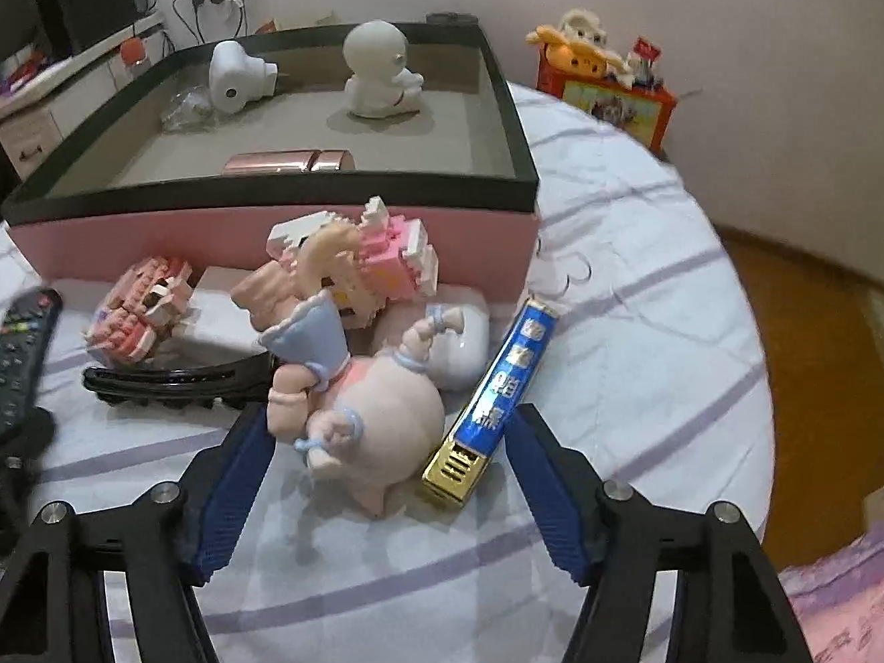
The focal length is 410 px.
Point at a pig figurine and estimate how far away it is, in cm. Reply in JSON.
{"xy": [363, 419], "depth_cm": 10.5}
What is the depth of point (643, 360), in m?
0.145
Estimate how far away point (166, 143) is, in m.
0.277
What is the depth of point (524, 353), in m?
0.133
